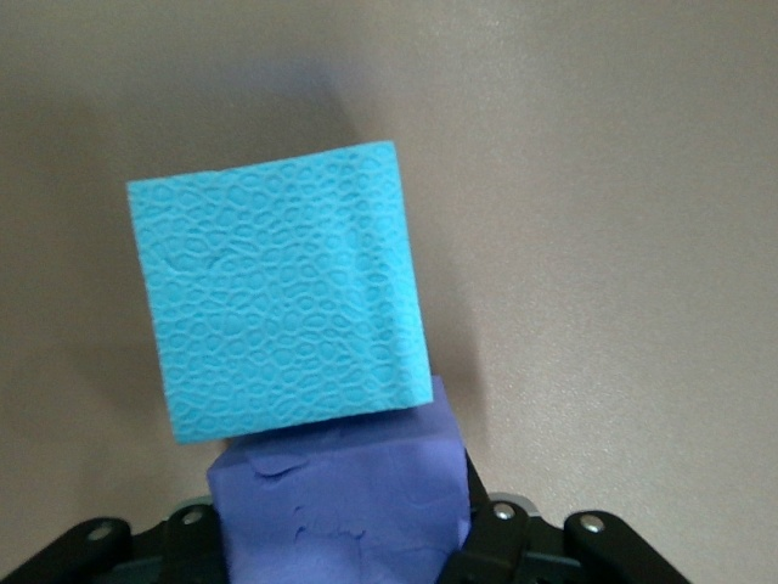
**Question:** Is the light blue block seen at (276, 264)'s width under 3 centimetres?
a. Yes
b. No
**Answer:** b

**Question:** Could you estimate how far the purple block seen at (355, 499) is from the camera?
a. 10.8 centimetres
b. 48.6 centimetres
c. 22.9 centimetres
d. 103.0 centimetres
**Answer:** a

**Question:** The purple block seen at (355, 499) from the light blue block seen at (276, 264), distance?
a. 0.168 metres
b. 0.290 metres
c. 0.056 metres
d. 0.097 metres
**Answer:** c

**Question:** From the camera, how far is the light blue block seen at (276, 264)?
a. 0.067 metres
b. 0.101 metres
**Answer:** b

